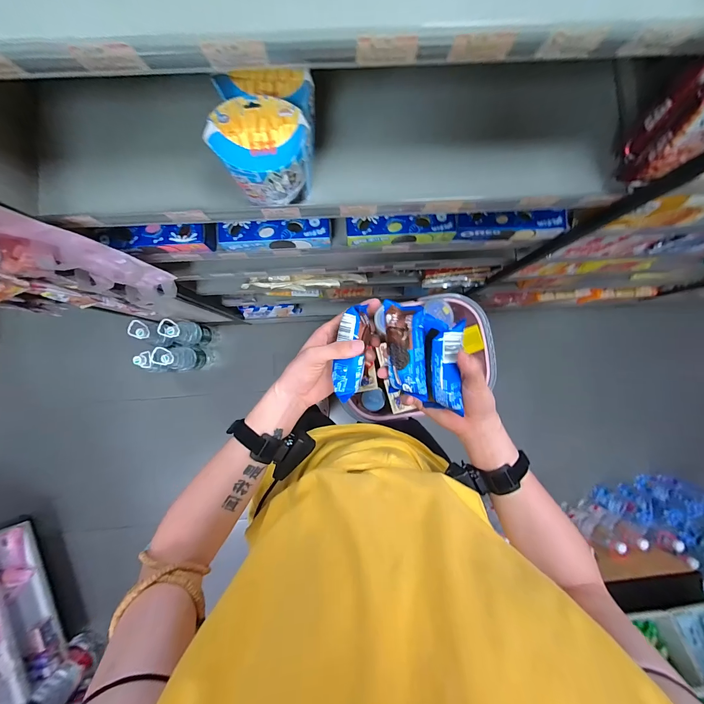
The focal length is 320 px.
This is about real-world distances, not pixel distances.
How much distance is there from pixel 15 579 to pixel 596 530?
2418 millimetres

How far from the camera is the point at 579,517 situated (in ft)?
4.774

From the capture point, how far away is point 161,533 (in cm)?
37.3

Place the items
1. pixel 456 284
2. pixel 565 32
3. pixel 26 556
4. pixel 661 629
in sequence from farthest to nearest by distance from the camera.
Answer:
pixel 26 556
pixel 661 629
pixel 456 284
pixel 565 32

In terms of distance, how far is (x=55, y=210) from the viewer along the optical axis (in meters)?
0.486

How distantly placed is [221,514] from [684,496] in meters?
2.160

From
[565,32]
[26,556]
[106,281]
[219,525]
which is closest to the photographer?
[565,32]

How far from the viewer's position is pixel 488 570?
269mm

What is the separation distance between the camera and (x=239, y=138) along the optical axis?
38.8 cm

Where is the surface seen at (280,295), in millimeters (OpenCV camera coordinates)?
(-259, -204, 1148)

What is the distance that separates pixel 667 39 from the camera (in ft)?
0.969

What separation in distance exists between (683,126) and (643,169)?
6.6 cm

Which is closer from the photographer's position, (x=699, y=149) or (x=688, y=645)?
(x=699, y=149)

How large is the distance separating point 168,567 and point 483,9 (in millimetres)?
878

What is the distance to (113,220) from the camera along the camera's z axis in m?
0.495

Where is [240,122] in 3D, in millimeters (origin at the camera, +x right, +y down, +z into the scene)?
(-133, -273, 378)

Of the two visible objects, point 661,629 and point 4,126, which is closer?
point 4,126

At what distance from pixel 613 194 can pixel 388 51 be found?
0.421m

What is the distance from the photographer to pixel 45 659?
1.194m

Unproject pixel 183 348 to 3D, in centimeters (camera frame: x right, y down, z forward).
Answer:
(-70.5, -1.7, 132.3)

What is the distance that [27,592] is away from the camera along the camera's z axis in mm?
1225

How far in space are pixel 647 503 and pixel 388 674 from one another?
200.9 cm

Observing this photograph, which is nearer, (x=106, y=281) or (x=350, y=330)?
(x=350, y=330)
